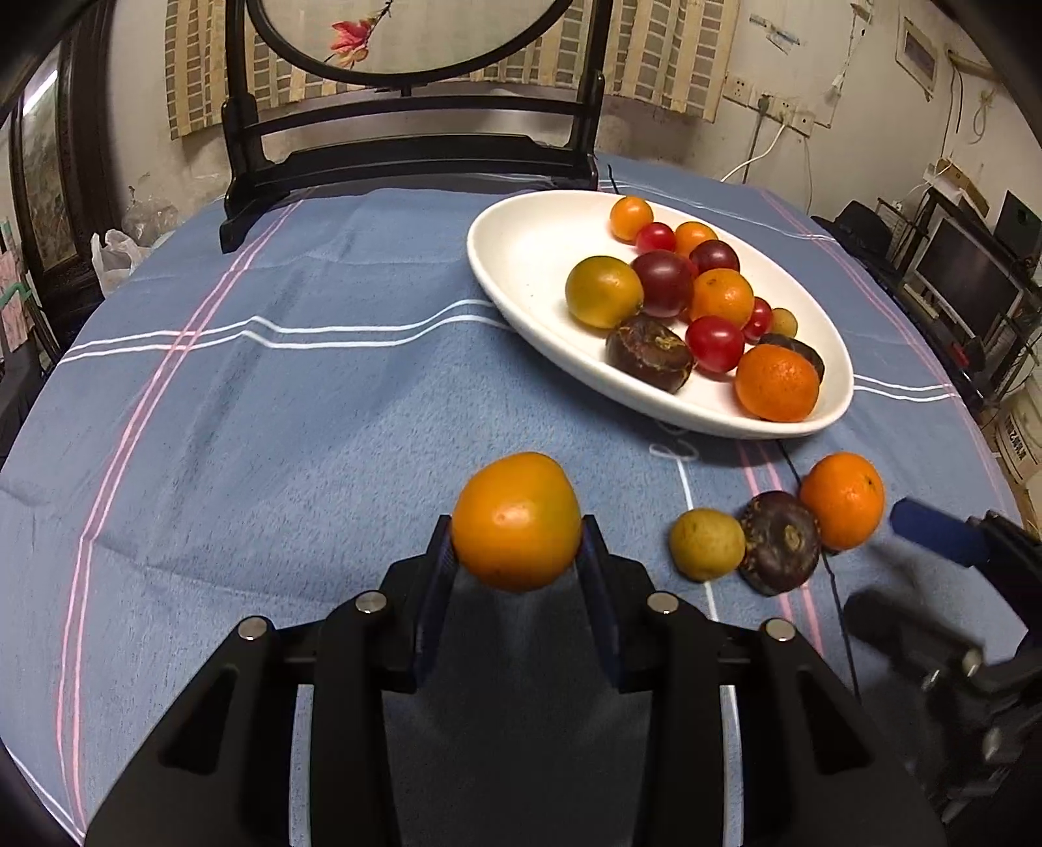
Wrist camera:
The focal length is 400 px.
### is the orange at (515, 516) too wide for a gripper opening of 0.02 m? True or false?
True

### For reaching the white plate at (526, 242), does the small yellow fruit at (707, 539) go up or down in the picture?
up

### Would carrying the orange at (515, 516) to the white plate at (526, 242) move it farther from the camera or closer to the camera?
farther

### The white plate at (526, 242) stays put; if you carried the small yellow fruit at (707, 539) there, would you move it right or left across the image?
left

